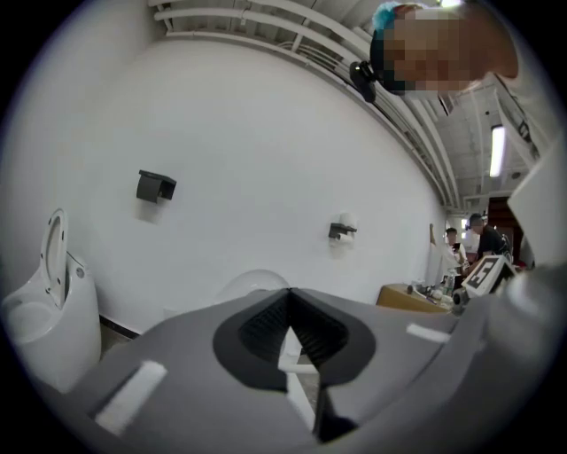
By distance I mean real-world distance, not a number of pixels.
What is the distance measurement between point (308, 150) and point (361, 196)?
55.6cm

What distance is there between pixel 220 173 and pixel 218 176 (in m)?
0.022

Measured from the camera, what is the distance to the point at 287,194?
775 millimetres

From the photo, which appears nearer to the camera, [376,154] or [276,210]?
[276,210]

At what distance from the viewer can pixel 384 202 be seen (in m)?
1.106

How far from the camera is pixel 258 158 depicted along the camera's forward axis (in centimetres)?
71.1

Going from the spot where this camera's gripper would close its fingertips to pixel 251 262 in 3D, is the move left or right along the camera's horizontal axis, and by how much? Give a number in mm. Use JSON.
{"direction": "left", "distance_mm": 192}

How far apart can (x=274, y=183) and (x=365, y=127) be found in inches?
46.70

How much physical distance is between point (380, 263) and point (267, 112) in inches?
61.44

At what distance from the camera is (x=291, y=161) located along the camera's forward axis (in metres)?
0.778

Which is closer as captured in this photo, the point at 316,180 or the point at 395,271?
the point at 316,180

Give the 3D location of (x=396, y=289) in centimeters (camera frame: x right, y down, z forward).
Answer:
(111.7, 64.5, 102.9)

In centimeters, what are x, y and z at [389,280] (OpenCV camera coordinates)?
(113.4, 60.3, 117.0)

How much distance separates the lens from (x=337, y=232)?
0.835 m

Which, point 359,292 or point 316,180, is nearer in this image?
point 316,180

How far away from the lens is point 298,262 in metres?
0.805

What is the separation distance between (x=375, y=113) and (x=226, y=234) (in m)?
1.886

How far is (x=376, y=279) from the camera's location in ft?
3.574

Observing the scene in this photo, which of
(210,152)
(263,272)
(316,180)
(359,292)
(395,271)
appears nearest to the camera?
(263,272)

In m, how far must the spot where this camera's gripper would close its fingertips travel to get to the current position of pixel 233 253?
0.637

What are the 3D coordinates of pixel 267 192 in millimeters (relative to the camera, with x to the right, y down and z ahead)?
(-94, -182, 735)

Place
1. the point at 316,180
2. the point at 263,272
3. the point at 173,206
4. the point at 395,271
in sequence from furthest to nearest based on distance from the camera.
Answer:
the point at 395,271 > the point at 316,180 > the point at 173,206 > the point at 263,272

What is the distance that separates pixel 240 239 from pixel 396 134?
2125 millimetres

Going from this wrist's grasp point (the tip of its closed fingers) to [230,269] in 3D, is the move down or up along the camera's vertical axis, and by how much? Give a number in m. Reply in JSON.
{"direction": "down", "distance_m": 0.183}

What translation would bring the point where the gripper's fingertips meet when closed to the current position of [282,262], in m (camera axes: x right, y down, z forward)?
(-0.023, 0.164, 0.658)

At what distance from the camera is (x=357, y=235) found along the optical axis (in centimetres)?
97.7

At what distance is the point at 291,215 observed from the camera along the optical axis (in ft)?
2.572
